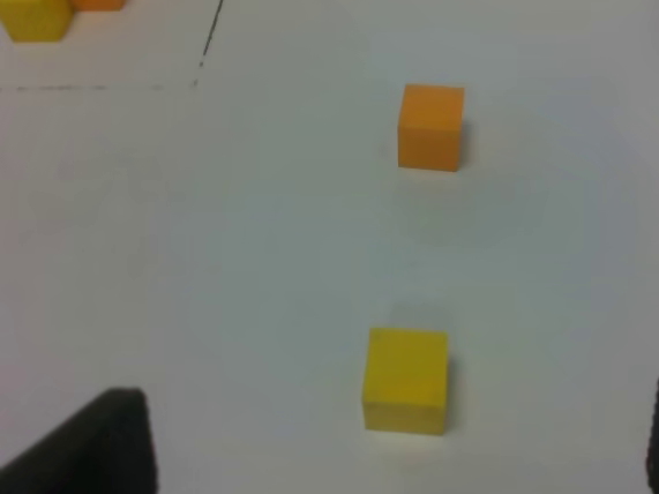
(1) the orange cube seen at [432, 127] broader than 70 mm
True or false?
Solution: False
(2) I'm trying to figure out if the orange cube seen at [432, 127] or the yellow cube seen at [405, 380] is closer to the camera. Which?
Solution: The yellow cube
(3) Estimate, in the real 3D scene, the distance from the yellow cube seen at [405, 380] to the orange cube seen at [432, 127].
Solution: 14.4 cm
